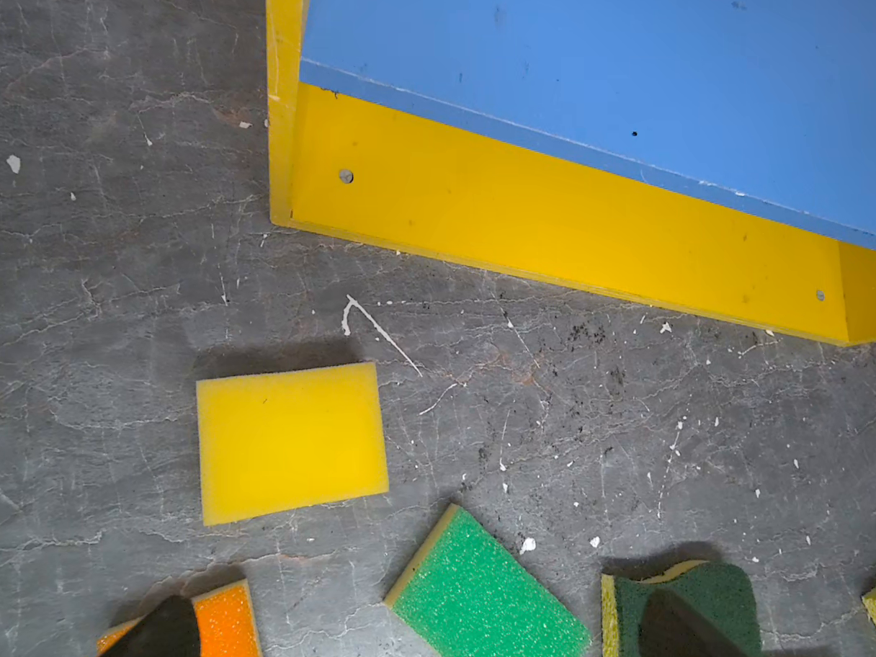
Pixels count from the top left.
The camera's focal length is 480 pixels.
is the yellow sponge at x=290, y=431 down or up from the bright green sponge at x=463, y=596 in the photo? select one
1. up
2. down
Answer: 1.
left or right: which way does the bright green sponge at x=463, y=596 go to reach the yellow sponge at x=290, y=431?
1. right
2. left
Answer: 2.
